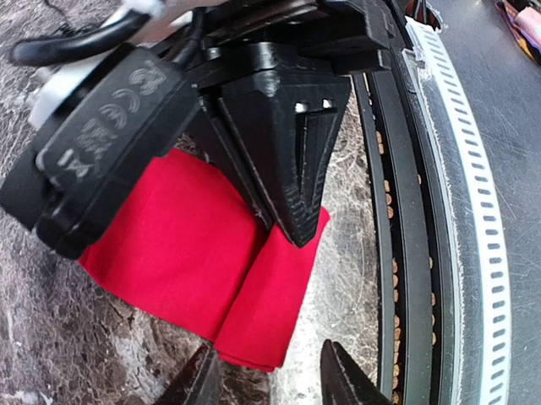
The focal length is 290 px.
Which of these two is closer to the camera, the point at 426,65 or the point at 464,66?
the point at 426,65

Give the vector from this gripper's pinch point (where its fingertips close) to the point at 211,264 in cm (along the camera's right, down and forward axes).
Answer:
(-2.6, -2.4, 4.0)

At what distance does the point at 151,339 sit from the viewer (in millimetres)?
122

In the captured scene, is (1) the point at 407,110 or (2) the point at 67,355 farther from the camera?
(1) the point at 407,110

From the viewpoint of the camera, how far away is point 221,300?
5.01 inches

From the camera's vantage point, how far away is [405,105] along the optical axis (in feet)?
0.655

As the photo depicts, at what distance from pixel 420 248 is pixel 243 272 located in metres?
0.111

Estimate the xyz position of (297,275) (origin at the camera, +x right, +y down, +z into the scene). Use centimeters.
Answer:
(1.5, 3.1, 12.4)

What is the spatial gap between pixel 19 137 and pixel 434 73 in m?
0.337

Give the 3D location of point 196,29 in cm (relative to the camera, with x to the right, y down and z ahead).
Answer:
(-2.2, -5.6, 8.0)

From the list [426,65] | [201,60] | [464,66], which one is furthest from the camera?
[464,66]

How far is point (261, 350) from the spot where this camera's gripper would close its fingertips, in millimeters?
19

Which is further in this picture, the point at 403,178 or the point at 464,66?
the point at 464,66

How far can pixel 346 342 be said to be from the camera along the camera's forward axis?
136 millimetres

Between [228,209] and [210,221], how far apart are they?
1.0 cm

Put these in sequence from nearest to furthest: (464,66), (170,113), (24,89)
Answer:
(170,113) < (24,89) < (464,66)

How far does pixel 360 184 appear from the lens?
0.549 feet

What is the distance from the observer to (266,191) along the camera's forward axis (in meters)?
0.112

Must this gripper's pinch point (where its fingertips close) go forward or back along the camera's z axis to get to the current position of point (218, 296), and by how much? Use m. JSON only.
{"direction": "forward", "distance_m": 0.037}

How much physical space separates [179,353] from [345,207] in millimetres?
117

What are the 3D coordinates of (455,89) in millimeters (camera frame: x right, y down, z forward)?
(180, -108, 217)

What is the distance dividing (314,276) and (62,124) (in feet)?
0.429

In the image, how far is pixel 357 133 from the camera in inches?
7.05

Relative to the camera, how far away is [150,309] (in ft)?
0.398

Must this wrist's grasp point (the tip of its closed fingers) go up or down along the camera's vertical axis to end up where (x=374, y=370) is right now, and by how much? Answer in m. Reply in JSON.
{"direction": "down", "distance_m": 0.040}

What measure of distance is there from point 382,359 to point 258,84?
0.150m

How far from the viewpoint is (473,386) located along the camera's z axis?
0.436 feet
